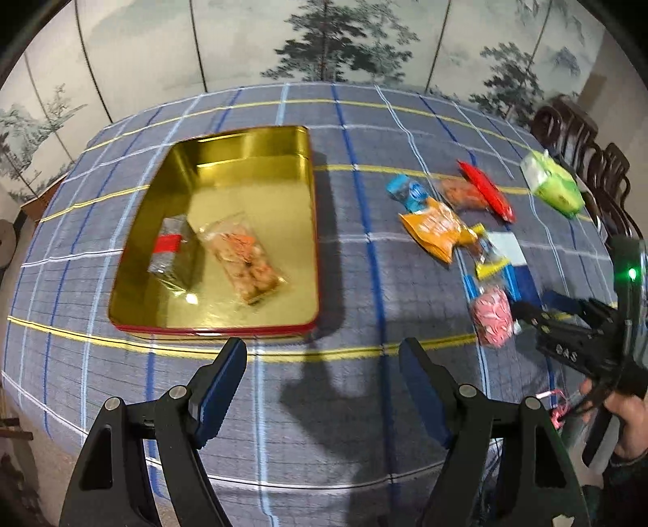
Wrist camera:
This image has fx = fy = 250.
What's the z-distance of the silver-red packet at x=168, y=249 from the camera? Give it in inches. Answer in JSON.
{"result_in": 7.3}
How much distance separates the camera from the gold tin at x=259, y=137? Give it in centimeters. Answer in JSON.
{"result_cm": 26.1}
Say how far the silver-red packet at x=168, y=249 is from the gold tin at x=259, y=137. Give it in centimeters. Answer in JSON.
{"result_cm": 17.2}
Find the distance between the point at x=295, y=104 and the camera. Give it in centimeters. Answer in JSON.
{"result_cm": 37.4}
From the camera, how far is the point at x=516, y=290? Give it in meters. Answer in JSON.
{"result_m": 0.200}
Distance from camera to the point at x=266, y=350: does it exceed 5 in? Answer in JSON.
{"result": true}
